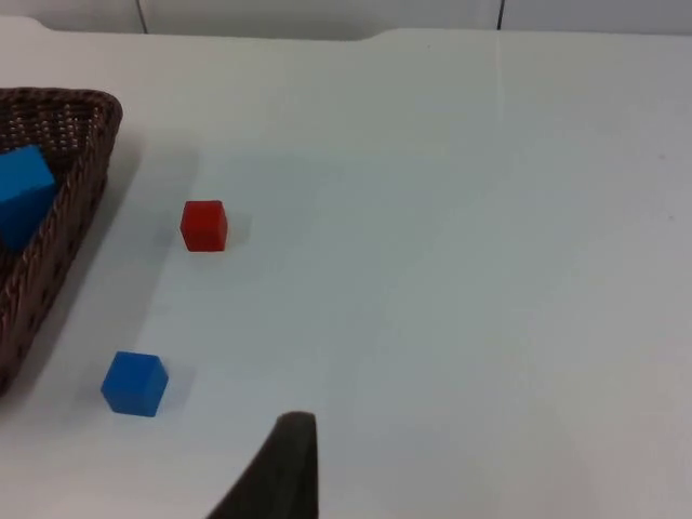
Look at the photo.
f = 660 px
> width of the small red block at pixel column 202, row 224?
3.6cm
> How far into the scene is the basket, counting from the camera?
46.3cm
